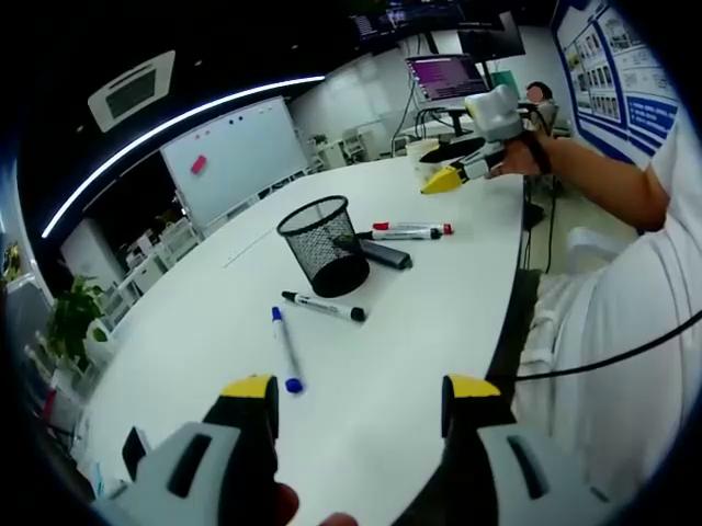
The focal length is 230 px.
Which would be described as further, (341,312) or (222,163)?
(222,163)

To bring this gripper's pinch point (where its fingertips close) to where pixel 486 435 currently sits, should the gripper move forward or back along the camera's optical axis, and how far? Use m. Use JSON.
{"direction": "back", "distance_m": 0.072}

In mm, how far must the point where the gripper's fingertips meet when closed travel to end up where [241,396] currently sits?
66

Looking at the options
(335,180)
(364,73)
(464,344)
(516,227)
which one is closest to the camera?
(464,344)

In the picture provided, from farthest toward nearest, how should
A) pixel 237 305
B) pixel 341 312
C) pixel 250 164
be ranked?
1. pixel 250 164
2. pixel 237 305
3. pixel 341 312

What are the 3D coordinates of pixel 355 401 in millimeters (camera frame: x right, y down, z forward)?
(-3, 108, 163)

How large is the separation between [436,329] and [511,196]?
11.92 inches

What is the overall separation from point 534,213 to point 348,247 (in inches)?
80.47

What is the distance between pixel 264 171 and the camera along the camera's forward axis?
4.303ft

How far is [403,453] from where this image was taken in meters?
0.117

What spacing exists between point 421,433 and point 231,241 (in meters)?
0.759

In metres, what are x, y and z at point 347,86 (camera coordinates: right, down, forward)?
(-0.296, -4.159, 4.110)

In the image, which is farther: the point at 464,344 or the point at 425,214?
the point at 425,214

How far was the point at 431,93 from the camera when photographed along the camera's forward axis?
25.90 inches

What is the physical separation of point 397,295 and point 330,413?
0.460ft

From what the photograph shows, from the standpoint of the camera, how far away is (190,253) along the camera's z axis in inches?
34.65

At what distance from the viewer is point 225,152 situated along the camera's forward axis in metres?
1.093

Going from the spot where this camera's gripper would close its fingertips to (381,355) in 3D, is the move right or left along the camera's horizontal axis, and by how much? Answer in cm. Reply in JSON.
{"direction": "right", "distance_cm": 2.1}

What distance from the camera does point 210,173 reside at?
3.488 feet

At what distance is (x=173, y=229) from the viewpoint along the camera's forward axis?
2.341 metres

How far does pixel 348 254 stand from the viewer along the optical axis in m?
0.261

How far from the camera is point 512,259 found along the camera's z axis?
22.3 cm

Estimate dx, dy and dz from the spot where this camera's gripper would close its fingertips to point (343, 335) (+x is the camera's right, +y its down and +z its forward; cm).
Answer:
(-1.4, 1.9, 10.1)

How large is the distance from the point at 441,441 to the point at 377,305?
154mm

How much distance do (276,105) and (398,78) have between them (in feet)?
12.212

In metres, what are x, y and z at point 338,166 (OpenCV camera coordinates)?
(-0.428, -1.993, 4.251)

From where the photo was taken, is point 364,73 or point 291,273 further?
point 364,73
